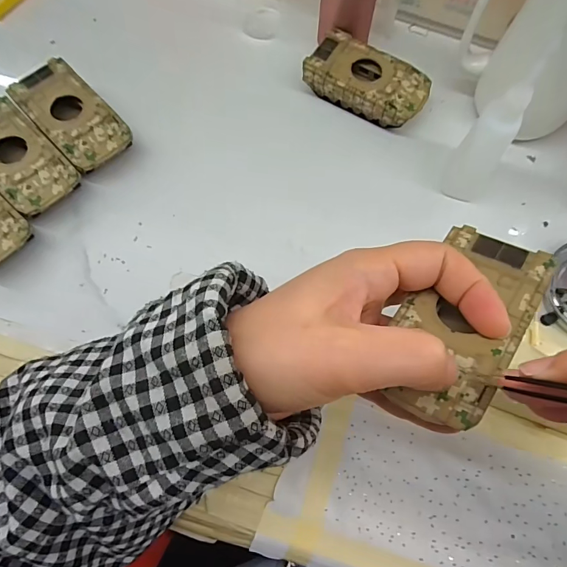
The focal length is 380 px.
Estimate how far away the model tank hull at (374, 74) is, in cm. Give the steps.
Edges: (310, 54), (422, 109)
Actual size ≈ 10.2 cm
Size in the image = √((422 − 310)² + (109 − 54)²) = 125 px
Depth = focal length × actual size ÷ size in the image = 380 × 10.2 ÷ 125 = 31.0 cm
